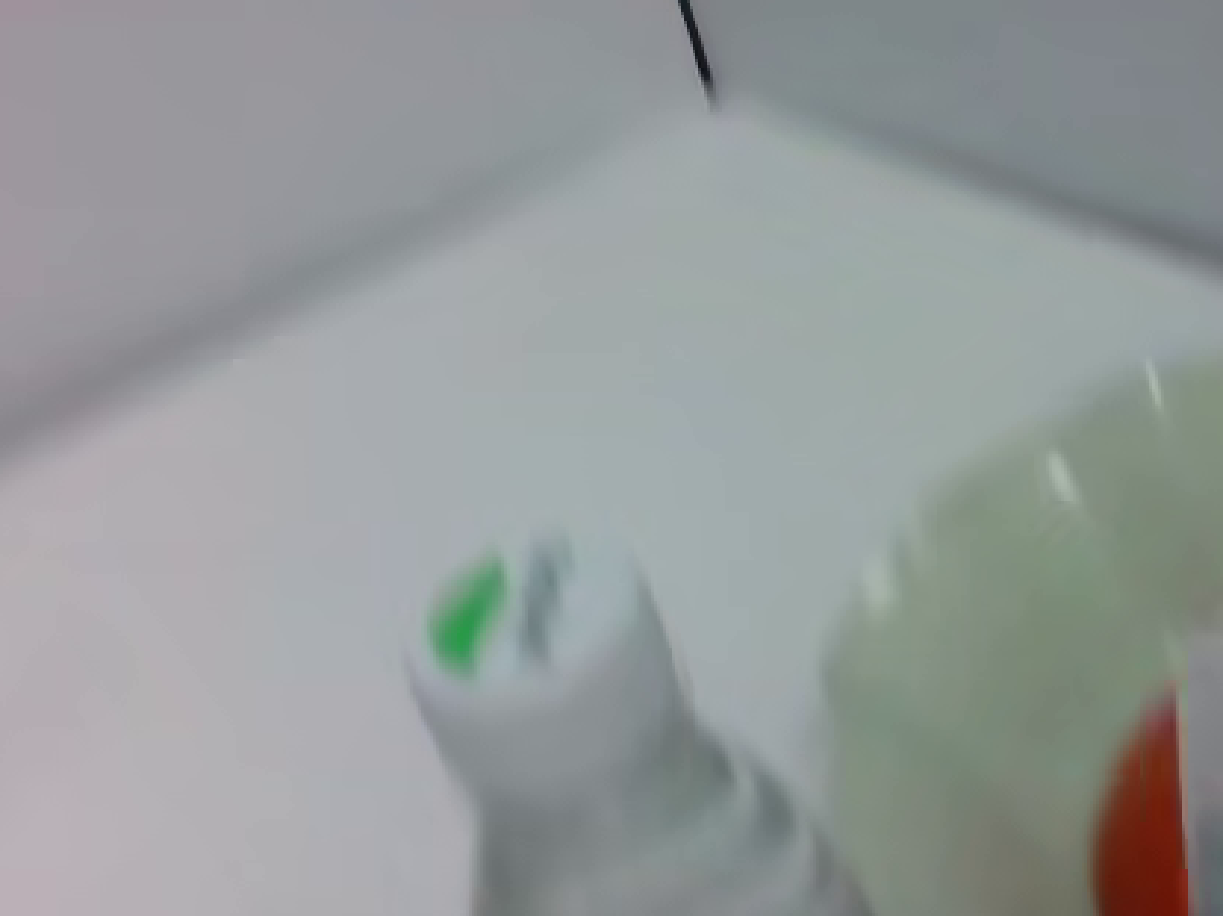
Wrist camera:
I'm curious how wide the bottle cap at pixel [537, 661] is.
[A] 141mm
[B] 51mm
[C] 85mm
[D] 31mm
[D] 31mm
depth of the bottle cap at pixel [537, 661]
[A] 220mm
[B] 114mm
[A] 220mm
